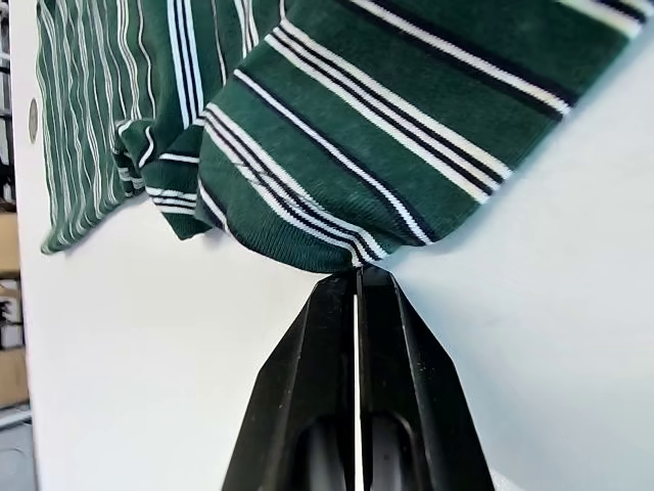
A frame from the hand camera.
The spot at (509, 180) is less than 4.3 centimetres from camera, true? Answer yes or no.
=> no
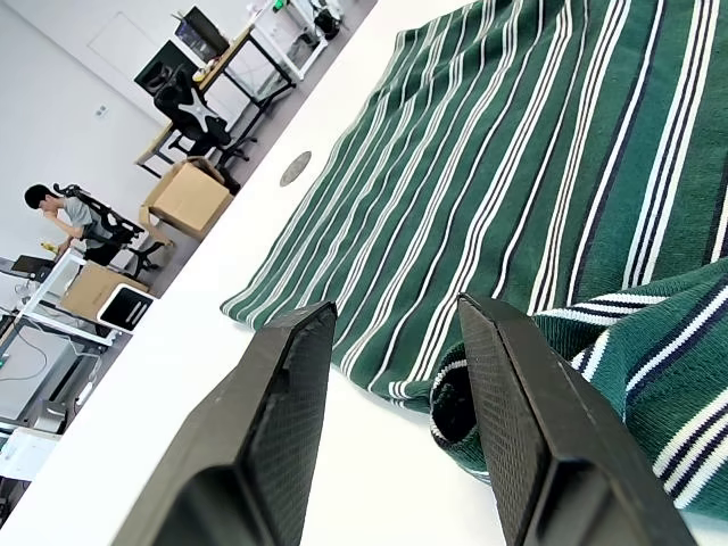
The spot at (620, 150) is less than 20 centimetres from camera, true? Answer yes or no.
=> yes
